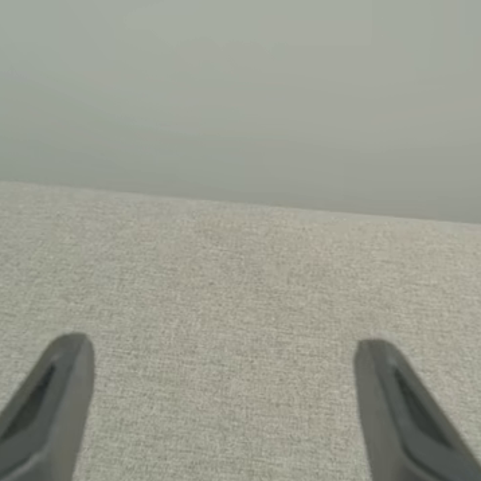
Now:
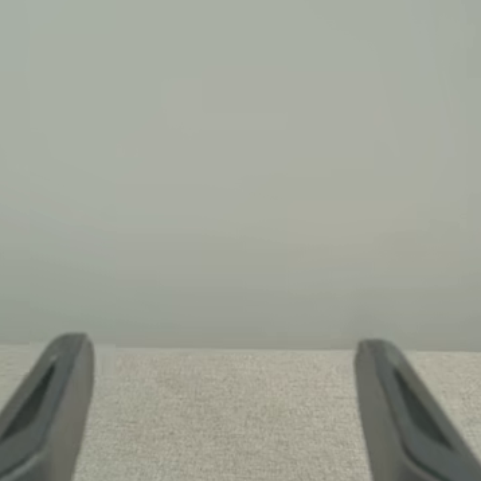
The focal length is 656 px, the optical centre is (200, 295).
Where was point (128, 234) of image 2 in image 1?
[165, 77]
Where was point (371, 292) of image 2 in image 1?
[419, 160]
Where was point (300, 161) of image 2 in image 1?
[362, 6]
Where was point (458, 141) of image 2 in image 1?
out of view
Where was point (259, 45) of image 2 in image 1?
out of view
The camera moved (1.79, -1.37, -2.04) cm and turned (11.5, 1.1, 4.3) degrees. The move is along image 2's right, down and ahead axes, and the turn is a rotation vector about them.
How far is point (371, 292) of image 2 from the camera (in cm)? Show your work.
In image 1: (419, 160)
Lens distortion: small
Without the rotation = (419, 160) rotated by (-11.5, -1.1, -4.3) degrees = (395, 279)
Disparity in x = 395 - 371 = 24 px
Pixels from centre = 395 - 200 = 195 px
Depth = (focal length × move right - pixels from centre × move ahead) / disparity = (656 × 1.79 - 195 × (-2.04)) / 24 = (1174.24 - (-397.8)) / 24 = 1572.04 / 24 = 65.5 cm
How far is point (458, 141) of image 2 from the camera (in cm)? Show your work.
In image 1: out of view, so can't triangulate
Estimated depth ≈ 57.4 cm
